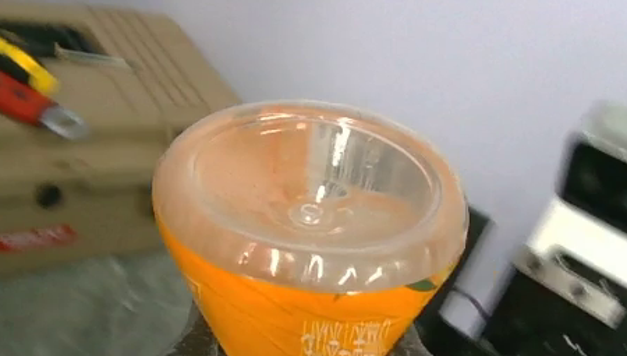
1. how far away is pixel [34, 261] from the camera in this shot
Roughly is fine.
About 64 cm.
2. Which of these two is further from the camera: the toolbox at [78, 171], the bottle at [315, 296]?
The toolbox.
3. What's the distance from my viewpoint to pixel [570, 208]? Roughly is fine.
About 25 cm.
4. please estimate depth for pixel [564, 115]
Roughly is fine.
About 69 cm.
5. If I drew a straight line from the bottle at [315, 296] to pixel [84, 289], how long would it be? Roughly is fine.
About 65 cm.
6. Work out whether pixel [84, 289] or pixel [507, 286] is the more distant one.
Pixel [84, 289].
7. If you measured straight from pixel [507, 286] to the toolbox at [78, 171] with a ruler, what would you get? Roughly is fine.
About 43 cm.
